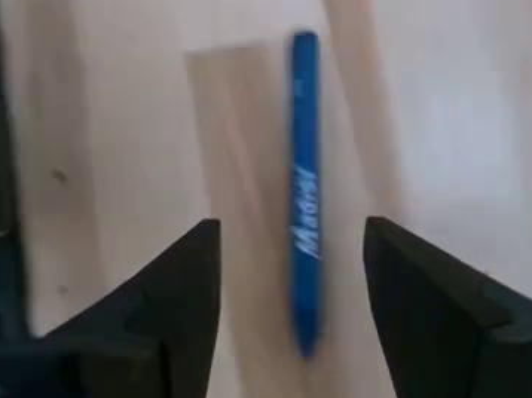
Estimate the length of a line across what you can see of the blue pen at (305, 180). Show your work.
Real size: about 8.5 cm
Edge pixels: (305, 30), (305, 358)
Apparent size = 358 - 30 = 328 px
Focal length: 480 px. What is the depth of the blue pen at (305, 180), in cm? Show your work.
Depth = focal length * real size / apparent size = 480 * 8.5 / 328 = 12.4 cm
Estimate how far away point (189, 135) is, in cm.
12.9
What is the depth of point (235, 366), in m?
0.122
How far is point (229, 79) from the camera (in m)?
0.130
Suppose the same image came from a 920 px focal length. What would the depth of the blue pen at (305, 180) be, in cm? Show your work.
Depth = focal length * real size / apparent size = 920 * 8.5 / 328 = 23.8 cm
